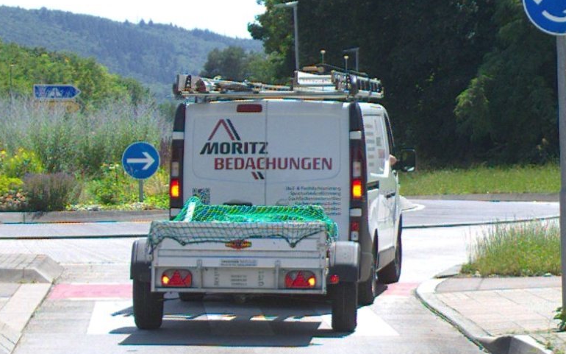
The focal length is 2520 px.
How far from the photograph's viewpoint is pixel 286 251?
63.8ft

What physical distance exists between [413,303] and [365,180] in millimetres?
1871

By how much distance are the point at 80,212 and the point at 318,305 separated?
18.6 metres

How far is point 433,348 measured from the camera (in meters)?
19.4

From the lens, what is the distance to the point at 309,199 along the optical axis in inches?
889

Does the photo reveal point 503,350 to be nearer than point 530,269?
Yes

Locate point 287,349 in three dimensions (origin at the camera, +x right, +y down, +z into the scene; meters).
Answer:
(0.03, 1.30, 18.99)

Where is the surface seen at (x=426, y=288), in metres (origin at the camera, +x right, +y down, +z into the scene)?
(1.49, 1.14, 26.02)

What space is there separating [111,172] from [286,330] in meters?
22.5

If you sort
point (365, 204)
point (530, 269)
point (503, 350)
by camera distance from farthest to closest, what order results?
1. point (530, 269)
2. point (365, 204)
3. point (503, 350)

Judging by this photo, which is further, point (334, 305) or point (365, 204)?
point (365, 204)

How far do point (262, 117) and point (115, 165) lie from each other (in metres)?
20.6

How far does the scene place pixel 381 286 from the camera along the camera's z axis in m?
22.9

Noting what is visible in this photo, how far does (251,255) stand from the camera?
19184 mm

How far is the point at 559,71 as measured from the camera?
257 ft

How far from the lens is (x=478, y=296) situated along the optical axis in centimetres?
2454

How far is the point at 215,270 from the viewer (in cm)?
1920

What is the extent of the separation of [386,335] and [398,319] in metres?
1.69

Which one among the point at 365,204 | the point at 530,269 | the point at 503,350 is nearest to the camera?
the point at 503,350

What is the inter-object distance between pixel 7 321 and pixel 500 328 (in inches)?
163

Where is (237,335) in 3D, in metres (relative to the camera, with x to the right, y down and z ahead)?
(-0.37, 1.26, 20.18)

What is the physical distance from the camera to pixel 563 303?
2298cm
